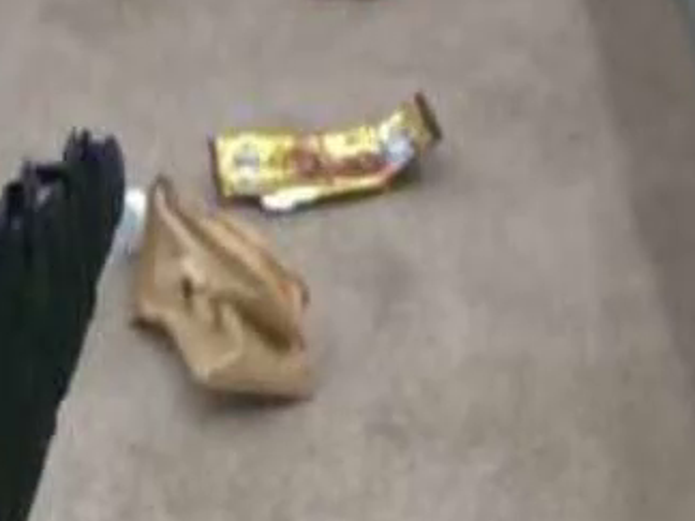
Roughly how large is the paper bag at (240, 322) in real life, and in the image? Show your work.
True size ≈ 16.5 cm
Edges: (142, 225), (309, 391)
Size in the image = √((309 − 142)² + (391 − 225)²) = 235 px
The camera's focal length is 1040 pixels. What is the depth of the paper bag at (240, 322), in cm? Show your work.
Distance = focal length × true size / size in the image = 1040 × 16.5 / 235 = 73.0 cm
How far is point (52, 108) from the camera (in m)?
0.988
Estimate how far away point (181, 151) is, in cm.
95.2
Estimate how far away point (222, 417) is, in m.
0.701
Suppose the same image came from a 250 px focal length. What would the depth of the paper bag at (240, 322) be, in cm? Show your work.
Distance = focal length × true size / size in the image = 250 × 16.5 / 235 = 17.6 cm
